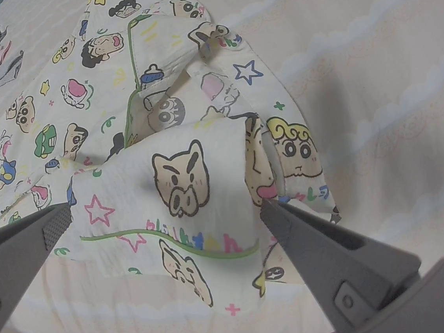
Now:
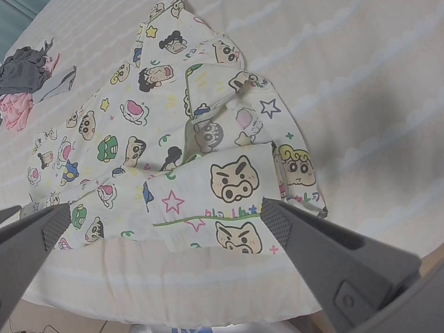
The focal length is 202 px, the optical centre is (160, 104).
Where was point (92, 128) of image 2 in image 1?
[32, 117]
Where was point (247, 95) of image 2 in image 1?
[216, 59]
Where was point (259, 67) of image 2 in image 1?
[230, 25]
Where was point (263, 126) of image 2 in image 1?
[240, 95]
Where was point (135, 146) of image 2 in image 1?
[75, 135]
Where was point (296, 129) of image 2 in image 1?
[287, 97]
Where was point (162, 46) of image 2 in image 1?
[112, 13]
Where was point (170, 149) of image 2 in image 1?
[116, 137]
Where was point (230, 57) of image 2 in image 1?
[193, 15]
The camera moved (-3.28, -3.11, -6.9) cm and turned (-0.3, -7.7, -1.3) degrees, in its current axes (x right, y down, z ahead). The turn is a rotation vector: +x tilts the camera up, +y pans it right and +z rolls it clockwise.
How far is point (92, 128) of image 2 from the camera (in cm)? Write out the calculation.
Match in image 1: (32, 117)
Lens distortion: too large to triangulate
Estimated depth ≈ 37.9 cm
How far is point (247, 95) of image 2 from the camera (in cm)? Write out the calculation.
Match in image 1: (216, 59)
Lens distortion: small
Corrected for the turn = (216, 59) rotated by (0.3, 7.7, 1.3) degrees = (248, 57)
Disparity in y = 57 - 95 = -38 px
Pixels from centre = 57 - 104 = -47 px
Depth = (focal length × move down - pixels from centre × move ahead) / disparity = (202 × (-3.11) - (-47) × (-6.9)) / (-38) = (-628.22 - 324.3) / (-38) = -952.52 / (-38) = 25.1 cm
